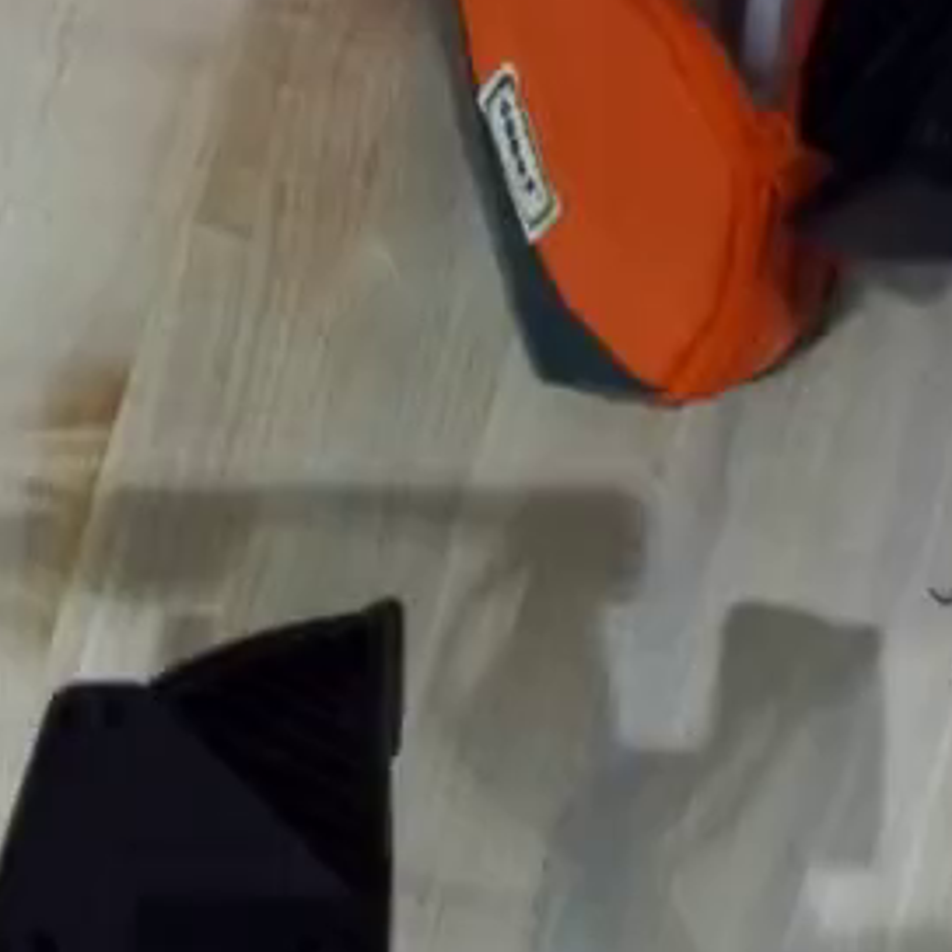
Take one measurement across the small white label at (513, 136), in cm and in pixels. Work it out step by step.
Physical span ≈ 3.6 cm
Edges: (493, 76), (545, 232)
Span in pixels = sqrt((545 - 493)^2 + (232 - 76)^2) = 164 px
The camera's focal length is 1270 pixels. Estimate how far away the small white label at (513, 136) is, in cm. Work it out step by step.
Depth = focal length * physical span / span in pixels = 1270 * 3.6 / 164 = 27.9 cm
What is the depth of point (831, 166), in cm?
23.8
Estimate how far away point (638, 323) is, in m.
0.29
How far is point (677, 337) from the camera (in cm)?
28.0
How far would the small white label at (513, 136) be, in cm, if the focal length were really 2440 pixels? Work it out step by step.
Depth = focal length * physical span / span in pixels = 2440 * 3.6 / 164 = 53.6 cm
